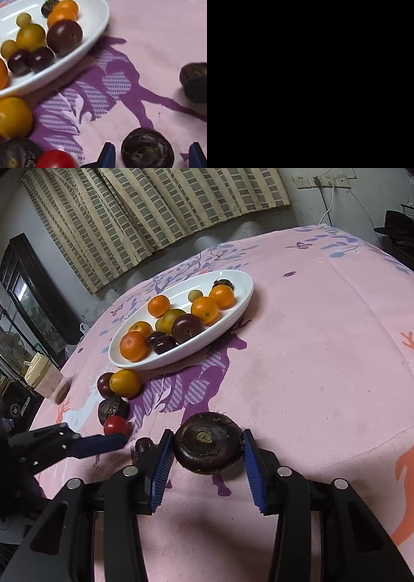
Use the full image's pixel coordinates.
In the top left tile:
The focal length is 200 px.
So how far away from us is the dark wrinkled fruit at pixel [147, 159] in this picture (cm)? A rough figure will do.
It's about 12 centimetres away.
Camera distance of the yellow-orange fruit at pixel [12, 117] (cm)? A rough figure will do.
I'd say 15 centimetres.
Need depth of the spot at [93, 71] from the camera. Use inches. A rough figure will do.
About 8 inches from the camera.
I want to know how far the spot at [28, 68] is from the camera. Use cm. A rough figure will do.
21 centimetres or so.
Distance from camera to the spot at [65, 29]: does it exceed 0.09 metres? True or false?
true
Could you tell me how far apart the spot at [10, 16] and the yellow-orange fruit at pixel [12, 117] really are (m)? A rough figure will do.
The distance is about 0.25 metres.
